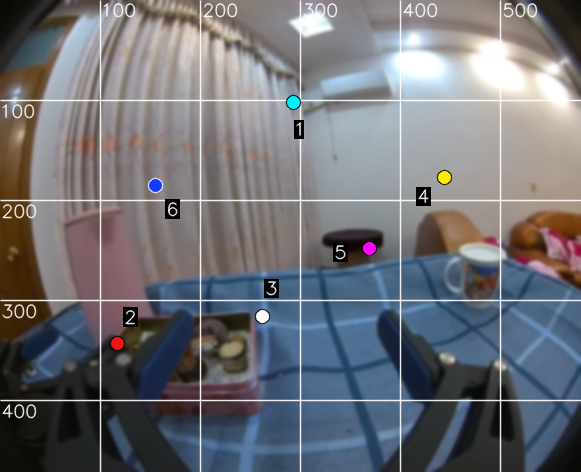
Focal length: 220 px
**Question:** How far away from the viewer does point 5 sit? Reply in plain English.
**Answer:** Approximately 2.03 m.

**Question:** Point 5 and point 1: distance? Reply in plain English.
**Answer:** Roughly 1.86 m in a straight line.

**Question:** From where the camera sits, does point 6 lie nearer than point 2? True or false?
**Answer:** false

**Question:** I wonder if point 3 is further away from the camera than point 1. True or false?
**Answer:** false

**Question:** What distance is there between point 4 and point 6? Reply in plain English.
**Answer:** Straight line: 2.64 m.

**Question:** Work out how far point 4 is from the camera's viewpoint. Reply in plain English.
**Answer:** Point 4 sits about 1.89 m away.

